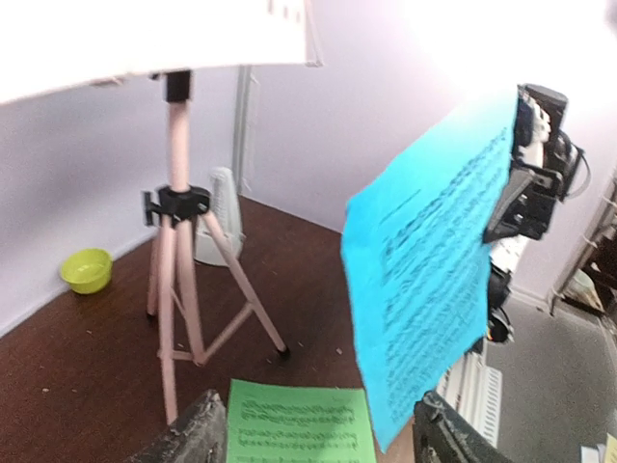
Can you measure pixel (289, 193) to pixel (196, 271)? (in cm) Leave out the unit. 41.8
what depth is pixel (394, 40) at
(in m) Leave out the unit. 0.656
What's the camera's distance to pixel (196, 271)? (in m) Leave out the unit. 0.659
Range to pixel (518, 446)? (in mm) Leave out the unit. 394
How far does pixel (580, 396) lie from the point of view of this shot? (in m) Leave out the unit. 0.475
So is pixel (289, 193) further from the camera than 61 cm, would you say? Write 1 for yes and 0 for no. 1
